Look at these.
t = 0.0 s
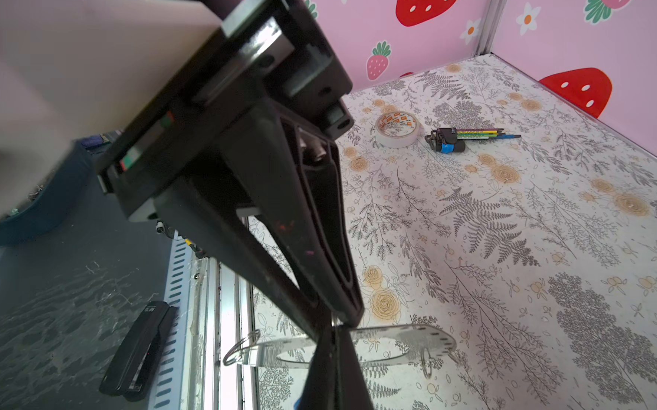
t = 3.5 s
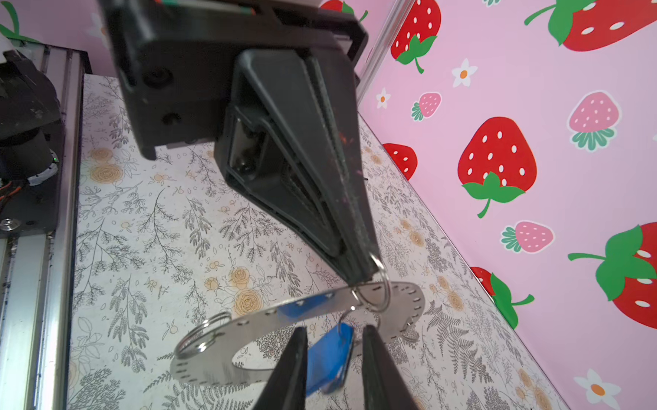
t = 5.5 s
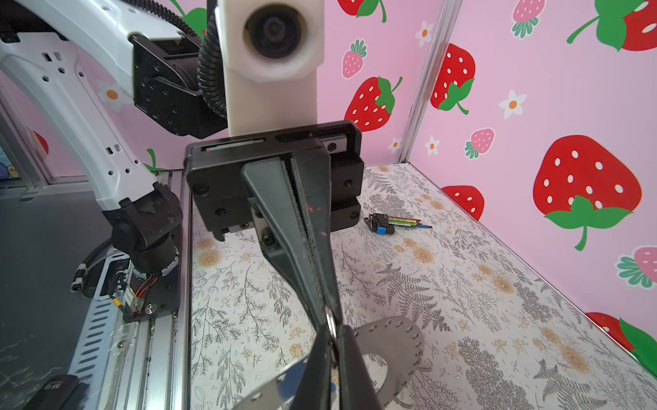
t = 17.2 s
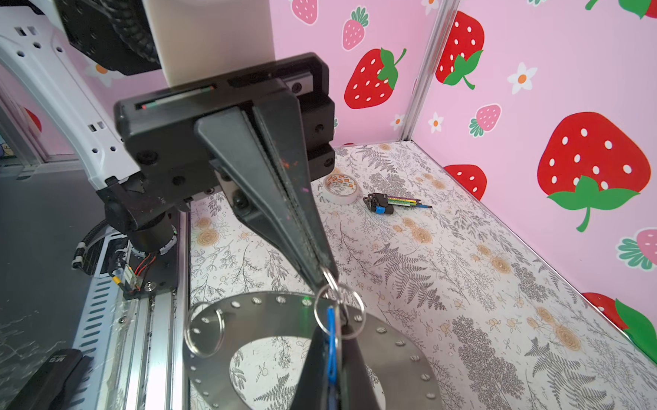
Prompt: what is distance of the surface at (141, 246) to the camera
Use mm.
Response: 419 mm

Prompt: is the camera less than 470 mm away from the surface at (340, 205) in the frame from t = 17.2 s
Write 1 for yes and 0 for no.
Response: 0

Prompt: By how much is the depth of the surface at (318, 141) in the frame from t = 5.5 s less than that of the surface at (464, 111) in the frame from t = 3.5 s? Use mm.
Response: 489 mm

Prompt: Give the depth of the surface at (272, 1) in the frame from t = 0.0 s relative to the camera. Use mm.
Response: 73 mm

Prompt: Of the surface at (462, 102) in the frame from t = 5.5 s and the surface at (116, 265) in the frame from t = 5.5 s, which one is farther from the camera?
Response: the surface at (462, 102) in the frame from t = 5.5 s

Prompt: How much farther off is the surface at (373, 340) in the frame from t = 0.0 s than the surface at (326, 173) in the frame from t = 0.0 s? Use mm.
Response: 199 mm

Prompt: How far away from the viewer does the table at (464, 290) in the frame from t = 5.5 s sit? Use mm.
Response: 505 mm

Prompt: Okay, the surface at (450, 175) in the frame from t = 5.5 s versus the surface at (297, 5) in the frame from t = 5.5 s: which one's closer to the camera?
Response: the surface at (297, 5) in the frame from t = 5.5 s

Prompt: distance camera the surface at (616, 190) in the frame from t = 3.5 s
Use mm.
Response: 431 mm

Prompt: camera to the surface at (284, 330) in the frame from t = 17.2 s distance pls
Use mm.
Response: 114 mm

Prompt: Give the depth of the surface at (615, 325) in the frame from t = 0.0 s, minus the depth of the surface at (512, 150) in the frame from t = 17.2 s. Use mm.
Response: -320 mm

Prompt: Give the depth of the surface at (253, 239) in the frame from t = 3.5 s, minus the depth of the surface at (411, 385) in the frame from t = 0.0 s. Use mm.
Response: 136 mm

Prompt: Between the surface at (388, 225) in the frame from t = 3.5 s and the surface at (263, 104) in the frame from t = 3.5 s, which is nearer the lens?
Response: the surface at (263, 104) in the frame from t = 3.5 s

